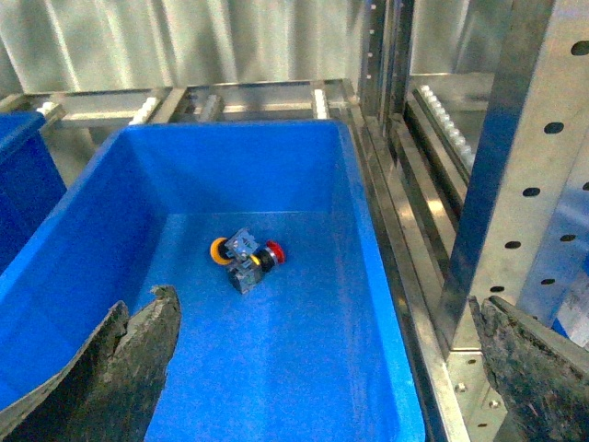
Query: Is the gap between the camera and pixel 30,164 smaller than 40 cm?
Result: No
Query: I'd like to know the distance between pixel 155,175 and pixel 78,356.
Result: 57.1 cm
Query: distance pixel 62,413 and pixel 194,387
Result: 39.4 cm
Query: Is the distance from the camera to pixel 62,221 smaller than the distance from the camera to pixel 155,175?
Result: Yes
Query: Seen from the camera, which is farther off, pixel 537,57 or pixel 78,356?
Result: Pixel 537,57
